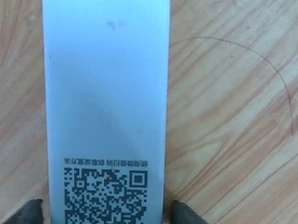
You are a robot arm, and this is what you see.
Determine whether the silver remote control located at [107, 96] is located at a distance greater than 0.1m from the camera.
yes

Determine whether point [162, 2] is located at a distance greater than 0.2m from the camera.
no

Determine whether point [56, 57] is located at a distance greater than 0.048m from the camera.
yes

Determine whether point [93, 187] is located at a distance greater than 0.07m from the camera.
yes

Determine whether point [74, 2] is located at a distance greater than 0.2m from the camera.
no

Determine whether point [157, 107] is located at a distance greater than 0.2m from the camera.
no

